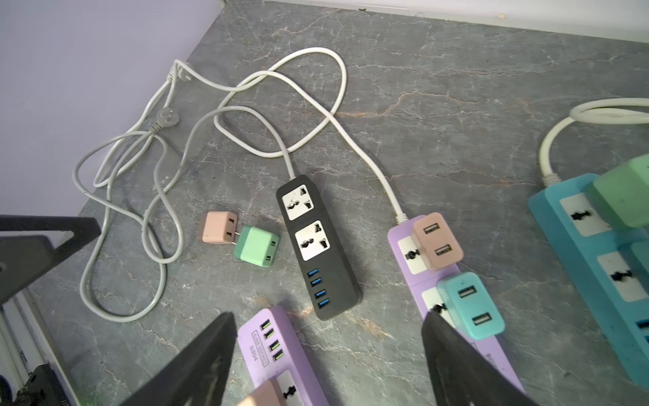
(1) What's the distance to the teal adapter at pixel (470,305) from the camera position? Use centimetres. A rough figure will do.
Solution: Looks like 17 centimetres.
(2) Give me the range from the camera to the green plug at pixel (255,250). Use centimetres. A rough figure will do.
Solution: I'd estimate 29 centimetres.
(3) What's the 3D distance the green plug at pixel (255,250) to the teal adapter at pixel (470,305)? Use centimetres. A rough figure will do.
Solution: Approximately 23 centimetres.
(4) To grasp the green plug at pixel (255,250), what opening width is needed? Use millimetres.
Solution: My estimate is 51 millimetres.
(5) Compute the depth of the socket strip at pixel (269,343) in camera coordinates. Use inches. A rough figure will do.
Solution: 10 inches, roughly.
